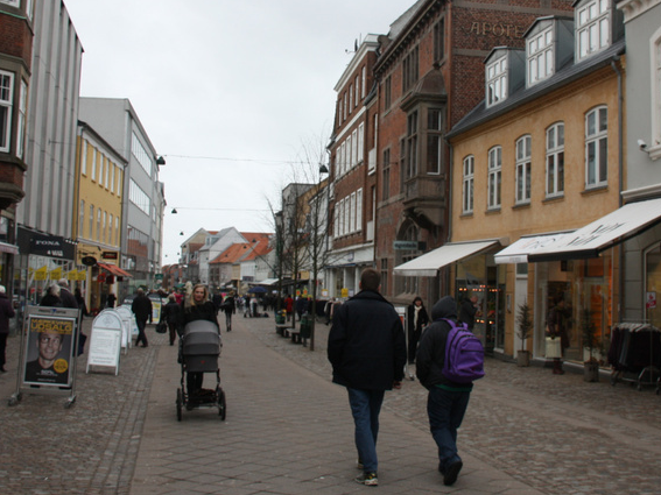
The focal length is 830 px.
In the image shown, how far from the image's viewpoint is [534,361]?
20.2m

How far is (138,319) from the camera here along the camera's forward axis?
79.8 ft

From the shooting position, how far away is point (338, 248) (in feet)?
155

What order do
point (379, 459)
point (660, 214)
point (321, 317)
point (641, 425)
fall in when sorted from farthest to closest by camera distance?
point (321, 317) > point (660, 214) > point (641, 425) > point (379, 459)

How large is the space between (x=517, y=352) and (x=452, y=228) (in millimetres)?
6519

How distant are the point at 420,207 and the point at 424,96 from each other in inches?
143

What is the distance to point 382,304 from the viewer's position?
720 centimetres

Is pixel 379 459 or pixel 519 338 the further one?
pixel 519 338

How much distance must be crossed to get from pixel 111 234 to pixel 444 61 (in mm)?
32847

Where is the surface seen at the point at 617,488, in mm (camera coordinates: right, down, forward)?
(2409, 2024, 6983)

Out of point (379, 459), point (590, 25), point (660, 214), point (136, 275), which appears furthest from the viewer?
point (136, 275)

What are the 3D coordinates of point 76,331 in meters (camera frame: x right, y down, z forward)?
(-3.49, 1.15, 11.55)

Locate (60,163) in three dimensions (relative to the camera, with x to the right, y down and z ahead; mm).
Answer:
(-11814, -3680, 36405)

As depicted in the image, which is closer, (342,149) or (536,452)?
(536,452)

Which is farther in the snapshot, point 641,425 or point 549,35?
point 549,35

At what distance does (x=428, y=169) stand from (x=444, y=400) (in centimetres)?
2038

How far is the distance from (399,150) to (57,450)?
24882 millimetres

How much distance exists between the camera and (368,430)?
6.96 metres

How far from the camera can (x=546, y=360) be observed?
63.3 ft

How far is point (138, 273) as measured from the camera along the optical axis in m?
72.0

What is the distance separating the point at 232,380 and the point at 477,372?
896 centimetres

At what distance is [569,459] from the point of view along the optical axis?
827 centimetres

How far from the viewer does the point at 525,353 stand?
64.7 ft
